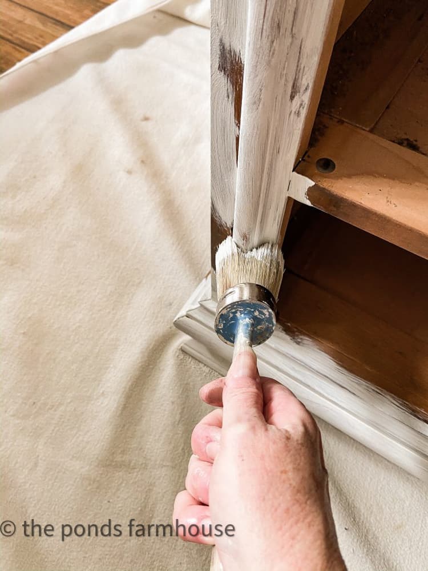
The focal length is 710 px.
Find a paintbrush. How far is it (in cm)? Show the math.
Location: (247, 302)
Endpoints: (215, 569), (251, 249)
Size in pixels = √((251 - 215)² + (569 - 249)²) = 322 px
Physical size ≈ 21.4 cm
Distance from the camera = focal length · physical size / size in pixels = 710 · 21.4 / 322 = 47.2 cm
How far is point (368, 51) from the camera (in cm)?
47.9
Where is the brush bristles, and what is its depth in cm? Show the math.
Location: (249, 266)
Endpoints: (215, 264), (283, 269)
Size in pixels = √((283 - 215)² + (269 - 264)²) = 68 px
Physical size ≈ 4.6 cm
Distance from the camera = focal length · physical size / size in pixels = 710 · 4.6 / 68 = 48.0 cm
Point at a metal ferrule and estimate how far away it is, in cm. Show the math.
Location: (246, 313)
Endpoints: (215, 328), (274, 300)
Size in pixels = √((274 - 215)² + (328 - 300)²) = 65 px
Physical size ≈ 4.3 cm
Distance from the camera = focal length · physical size / size in pixels = 710 · 4.3 / 65 = 47.0 cm
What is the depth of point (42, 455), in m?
0.56
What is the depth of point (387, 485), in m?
0.56
